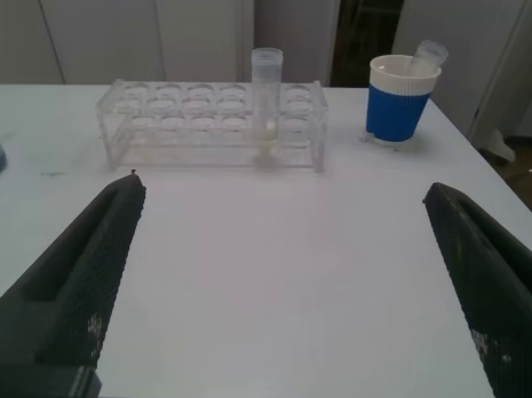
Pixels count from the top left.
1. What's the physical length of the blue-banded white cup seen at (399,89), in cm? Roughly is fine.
About 10 cm.
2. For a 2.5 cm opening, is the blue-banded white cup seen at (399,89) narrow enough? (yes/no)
No
